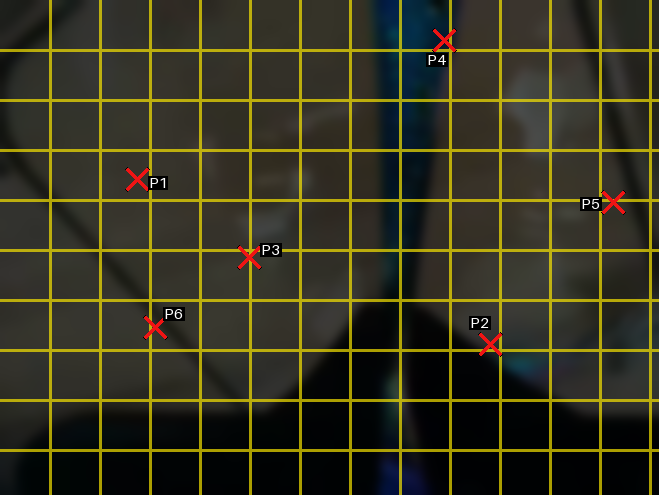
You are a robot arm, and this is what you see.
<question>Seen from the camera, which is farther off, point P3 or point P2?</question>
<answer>My answer is point P2.</answer>
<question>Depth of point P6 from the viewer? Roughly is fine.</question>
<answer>I'd estimate 20 cm.</answer>
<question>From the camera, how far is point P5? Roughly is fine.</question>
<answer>About 19 cm from the camera.</answer>
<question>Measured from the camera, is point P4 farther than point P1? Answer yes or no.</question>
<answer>No</answer>
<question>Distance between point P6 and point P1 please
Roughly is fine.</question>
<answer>roughly 7 cm</answer>
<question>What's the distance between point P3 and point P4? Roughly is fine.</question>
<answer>Best guess: 13 cm.</answer>
